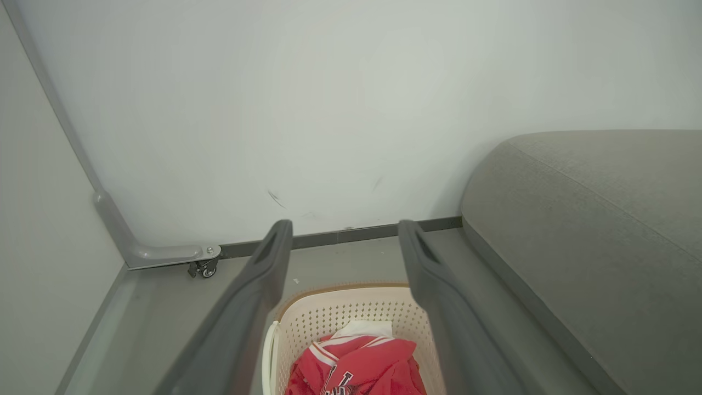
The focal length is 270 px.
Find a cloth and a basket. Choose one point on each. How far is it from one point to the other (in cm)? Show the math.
Cloth: at (354, 364), depth: about 41.9 cm
Basket: at (318, 313), depth: about 48.4 cm
Offset in the image plane: about 8.1 cm
Depth offset = 48.4 - 41.9 = 6.5 cm
Total distance = sqrt(offset in the image plane^2 + depth offset^2) = sqrt(8.1^2 + 6.5^2) = 10.4 cm
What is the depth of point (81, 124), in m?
0.473
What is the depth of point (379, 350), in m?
0.452
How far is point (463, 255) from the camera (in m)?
0.768
